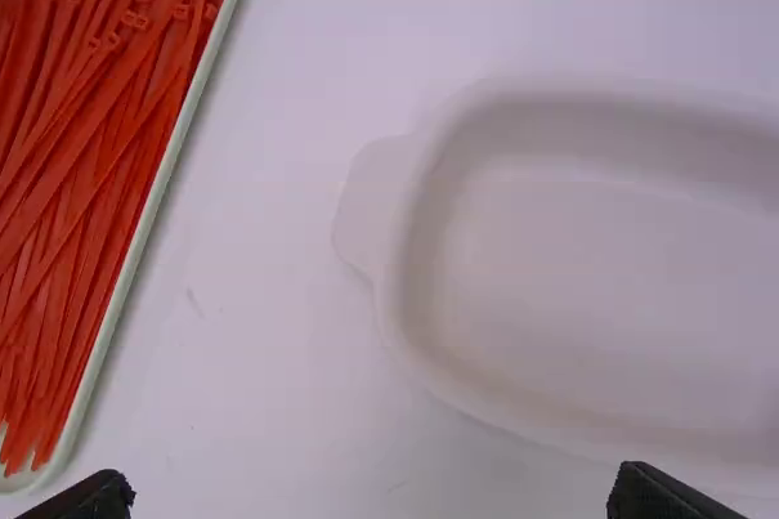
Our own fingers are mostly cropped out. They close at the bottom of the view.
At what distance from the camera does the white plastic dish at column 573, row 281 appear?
~0.229 metres.

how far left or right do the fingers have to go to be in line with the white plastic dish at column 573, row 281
Right 0.092 metres.

